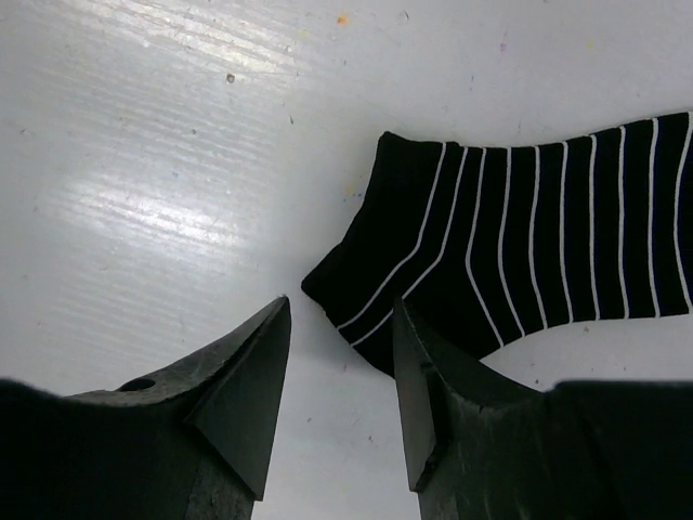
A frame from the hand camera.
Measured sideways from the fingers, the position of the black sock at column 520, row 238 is 0.070 m to the right.
